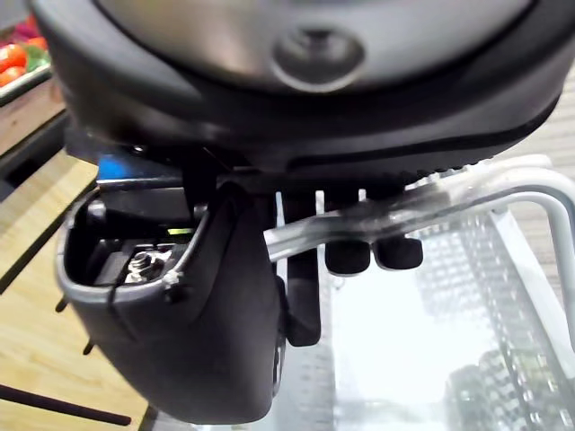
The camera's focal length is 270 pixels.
**How far away does the handle at (503, 184) sit from the point where this was shot?**
Roughly 0.095 meters from the viewpoint.

**how far past pixel (225, 330) is pixel (364, 222), depth-wise**
Around 0.041 meters, I think.

**what depth is pixel (76, 87) at**
It's roughly 0.048 meters from the lens.

**what depth is pixel (10, 313) at**
That's 0.406 meters.

